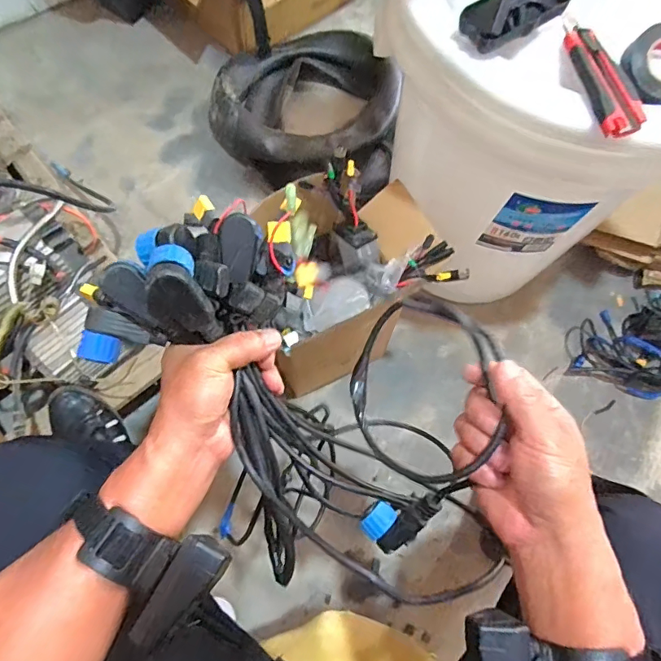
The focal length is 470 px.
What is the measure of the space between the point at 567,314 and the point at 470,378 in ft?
2.33

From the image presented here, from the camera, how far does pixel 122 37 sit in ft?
3.83

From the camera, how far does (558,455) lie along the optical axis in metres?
0.29

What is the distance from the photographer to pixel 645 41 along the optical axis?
1.470 ft

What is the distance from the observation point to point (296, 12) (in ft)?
3.85

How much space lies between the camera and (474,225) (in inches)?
29.72

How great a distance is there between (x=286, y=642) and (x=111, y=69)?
1264 mm

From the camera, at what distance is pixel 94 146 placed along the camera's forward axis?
105.7 cm

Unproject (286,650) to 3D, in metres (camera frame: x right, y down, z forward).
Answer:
(-0.050, 0.361, 0.527)

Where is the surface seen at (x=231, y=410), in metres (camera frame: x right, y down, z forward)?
(-0.075, 0.061, 0.354)

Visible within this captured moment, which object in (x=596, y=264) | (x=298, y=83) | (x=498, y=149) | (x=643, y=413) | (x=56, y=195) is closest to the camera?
(x=498, y=149)

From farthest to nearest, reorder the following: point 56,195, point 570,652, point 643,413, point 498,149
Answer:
point 643,413 > point 56,195 > point 498,149 > point 570,652

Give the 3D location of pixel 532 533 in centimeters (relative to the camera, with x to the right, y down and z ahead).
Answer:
(13.0, 13.0, 29.9)

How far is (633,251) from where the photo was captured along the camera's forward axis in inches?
36.41

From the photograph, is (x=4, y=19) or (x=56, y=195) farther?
(x=4, y=19)

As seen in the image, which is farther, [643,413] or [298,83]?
[298,83]

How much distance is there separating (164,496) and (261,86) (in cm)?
105.9

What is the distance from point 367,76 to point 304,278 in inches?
37.39

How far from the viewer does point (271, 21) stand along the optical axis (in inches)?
44.81

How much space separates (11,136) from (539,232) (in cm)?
101.0

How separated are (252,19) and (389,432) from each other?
3.081 ft

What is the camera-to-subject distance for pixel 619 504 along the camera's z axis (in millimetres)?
404
